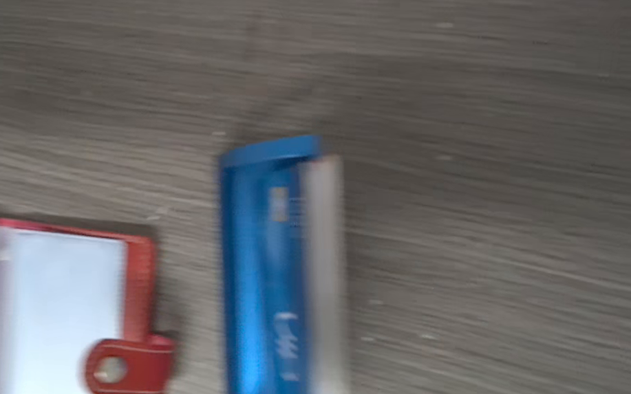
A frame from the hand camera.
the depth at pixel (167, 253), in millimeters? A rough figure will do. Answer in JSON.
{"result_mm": 197}

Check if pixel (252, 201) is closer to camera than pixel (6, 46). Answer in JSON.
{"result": true}

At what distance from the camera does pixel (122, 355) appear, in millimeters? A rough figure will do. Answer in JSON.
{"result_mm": 164}

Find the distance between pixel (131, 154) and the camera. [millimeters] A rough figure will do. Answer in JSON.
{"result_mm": 199}

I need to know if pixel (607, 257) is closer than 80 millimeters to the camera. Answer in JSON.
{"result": false}

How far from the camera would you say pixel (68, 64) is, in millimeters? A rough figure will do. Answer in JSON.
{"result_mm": 202}

